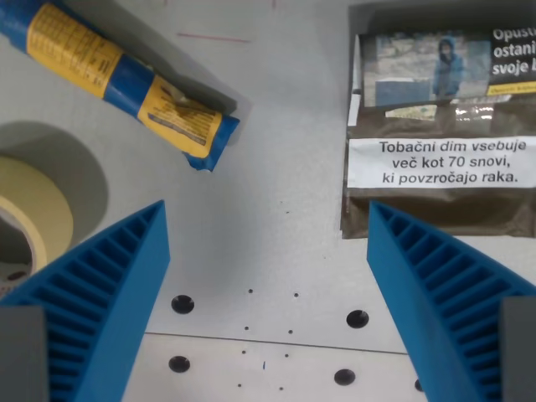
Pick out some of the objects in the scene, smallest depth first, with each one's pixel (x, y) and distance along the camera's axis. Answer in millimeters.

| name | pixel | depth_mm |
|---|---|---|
| blue and yellow tube | [54, 38] | 282 |
| beige masking tape roll | [29, 199] | 322 |
| brown tobacco pouch | [466, 169] | 349 |

